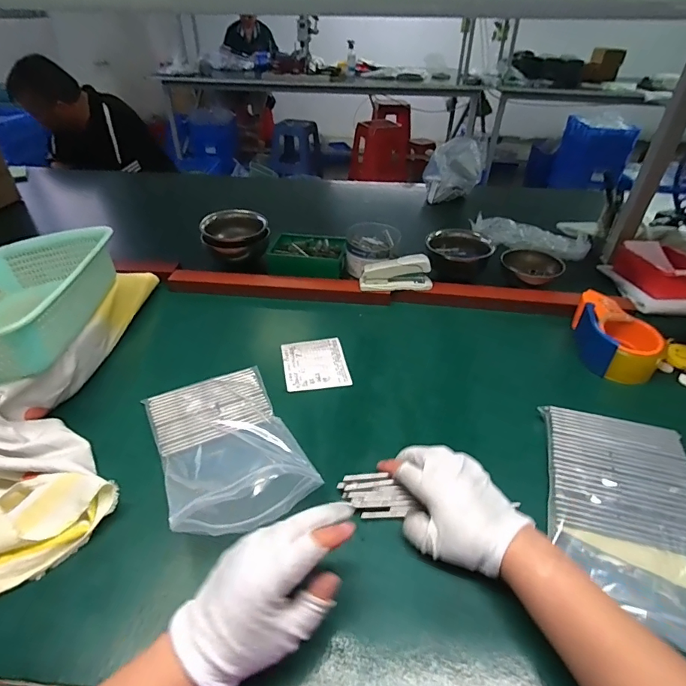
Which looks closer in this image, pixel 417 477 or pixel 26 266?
pixel 417 477

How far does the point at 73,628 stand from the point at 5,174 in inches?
45.61

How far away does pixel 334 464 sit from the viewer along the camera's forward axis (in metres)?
0.48

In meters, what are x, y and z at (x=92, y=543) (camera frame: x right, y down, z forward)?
(-0.240, 0.192, 0.406)

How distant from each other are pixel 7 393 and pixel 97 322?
0.503 ft

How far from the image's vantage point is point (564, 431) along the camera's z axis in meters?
0.49

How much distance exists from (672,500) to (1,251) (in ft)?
3.02

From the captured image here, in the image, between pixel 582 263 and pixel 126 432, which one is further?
pixel 582 263

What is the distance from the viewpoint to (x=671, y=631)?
0.35m

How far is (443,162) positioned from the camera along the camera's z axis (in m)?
1.07

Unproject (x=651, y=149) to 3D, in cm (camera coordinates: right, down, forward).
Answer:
(54.2, -33.9, 74.1)

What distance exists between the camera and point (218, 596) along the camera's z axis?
1.016ft

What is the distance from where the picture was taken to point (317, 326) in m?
0.70

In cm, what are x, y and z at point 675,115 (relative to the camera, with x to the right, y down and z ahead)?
(54.0, -37.1, 68.7)

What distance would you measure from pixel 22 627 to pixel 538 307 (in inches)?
29.81

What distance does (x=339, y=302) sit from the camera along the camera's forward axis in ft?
2.45

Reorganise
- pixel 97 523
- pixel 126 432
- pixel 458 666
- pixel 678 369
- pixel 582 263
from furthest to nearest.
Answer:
pixel 582 263
pixel 678 369
pixel 126 432
pixel 97 523
pixel 458 666

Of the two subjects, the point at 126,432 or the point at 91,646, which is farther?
the point at 126,432

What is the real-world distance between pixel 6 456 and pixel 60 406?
9.4cm

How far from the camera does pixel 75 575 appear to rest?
1.278ft

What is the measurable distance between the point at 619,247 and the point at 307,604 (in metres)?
0.84

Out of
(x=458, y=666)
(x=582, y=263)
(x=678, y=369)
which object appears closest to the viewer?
(x=458, y=666)

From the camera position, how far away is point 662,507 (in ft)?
1.38
